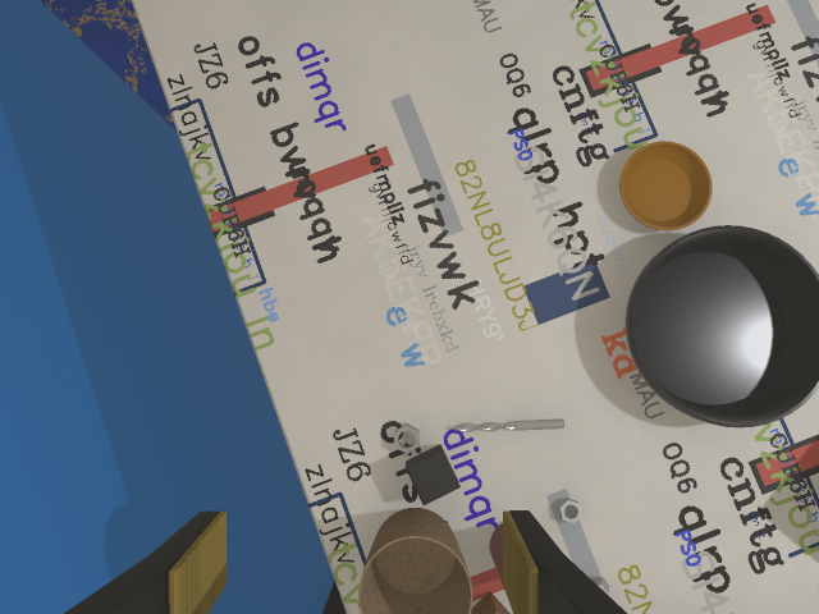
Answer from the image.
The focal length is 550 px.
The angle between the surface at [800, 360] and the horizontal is 65°.
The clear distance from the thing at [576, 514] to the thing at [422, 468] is 6.6 centimeters.
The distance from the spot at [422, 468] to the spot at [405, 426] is 3.0 centimeters.
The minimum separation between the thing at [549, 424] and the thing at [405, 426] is 2.3 centimeters.
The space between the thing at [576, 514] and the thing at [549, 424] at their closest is 4.4 centimeters.
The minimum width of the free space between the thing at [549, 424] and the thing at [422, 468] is 1.3 centimeters.
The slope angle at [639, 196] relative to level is 0°.
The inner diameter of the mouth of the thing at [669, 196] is 5.6 centimeters.
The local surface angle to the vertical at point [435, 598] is 4°.
